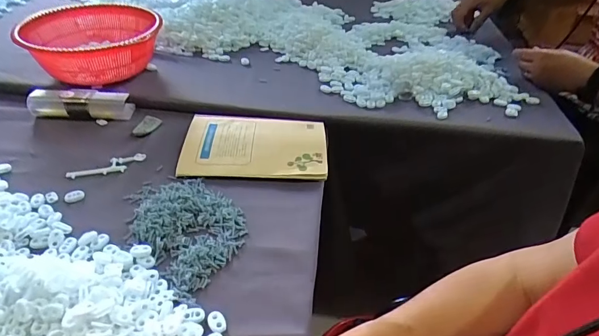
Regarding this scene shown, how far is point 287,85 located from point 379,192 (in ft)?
0.96

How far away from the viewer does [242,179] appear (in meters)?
0.56

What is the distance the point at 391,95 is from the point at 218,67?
36.4cm

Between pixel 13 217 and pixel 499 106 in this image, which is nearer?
pixel 13 217

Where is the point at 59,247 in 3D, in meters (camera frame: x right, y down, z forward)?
(-0.270, 0.089, 0.455)

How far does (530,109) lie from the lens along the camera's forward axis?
2.358 ft

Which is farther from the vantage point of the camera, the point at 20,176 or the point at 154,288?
the point at 20,176

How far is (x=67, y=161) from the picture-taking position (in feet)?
1.91

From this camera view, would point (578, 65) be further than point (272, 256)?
Yes

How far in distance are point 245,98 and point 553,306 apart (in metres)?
0.76

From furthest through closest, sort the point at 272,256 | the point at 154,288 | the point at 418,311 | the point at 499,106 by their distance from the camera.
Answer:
the point at 499,106 > the point at 272,256 > the point at 154,288 > the point at 418,311

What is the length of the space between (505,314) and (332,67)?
563 millimetres

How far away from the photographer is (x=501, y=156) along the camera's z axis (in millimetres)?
688

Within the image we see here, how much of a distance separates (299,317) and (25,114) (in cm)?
58.5

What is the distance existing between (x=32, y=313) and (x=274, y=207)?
0.28 metres

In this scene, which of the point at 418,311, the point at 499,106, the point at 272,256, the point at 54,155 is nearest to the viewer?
the point at 418,311

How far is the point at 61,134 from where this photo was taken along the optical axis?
2.098 feet

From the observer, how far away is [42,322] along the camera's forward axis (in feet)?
1.22

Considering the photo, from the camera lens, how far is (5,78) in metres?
0.76

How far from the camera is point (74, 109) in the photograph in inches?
26.20

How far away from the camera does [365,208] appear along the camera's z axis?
76.1 centimetres

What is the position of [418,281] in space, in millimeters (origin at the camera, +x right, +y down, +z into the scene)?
(247, 235, 838)

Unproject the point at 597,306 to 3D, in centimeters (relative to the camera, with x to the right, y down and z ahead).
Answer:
(18.9, 8.8, 25.6)
